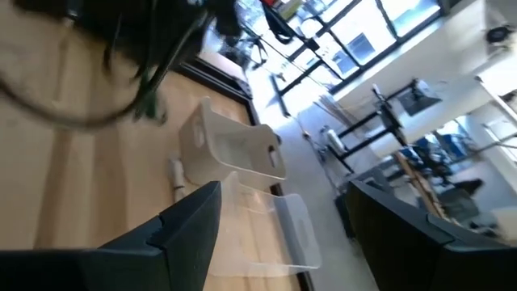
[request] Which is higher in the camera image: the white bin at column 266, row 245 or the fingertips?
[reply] the fingertips
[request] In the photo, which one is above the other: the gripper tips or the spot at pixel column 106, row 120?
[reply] the spot at pixel column 106, row 120
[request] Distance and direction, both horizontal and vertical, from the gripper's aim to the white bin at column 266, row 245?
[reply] 0.005 metres to the left, 0.290 metres down
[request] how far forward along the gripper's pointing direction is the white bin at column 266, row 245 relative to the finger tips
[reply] 0.296 metres
